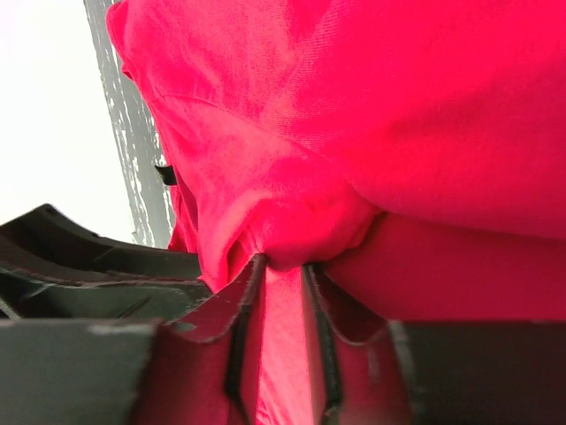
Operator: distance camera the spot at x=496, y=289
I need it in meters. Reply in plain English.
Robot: The camera sees the spot at x=496, y=289 at a depth of 0.083 m.
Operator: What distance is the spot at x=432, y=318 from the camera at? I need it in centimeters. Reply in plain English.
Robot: In this image, the depth of the spot at x=432, y=318 is roughly 10.1 cm.
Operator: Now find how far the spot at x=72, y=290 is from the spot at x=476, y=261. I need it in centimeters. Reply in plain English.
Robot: The distance separating the spot at x=476, y=261 and the spot at x=72, y=290 is roughly 19.1 cm.
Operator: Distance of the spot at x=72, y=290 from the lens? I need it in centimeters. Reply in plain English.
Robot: The distance between the lens and the spot at x=72, y=290 is 18.3 cm.
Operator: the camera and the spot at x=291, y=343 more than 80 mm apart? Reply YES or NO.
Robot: YES.
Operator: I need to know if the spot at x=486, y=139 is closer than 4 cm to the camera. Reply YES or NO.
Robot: NO.
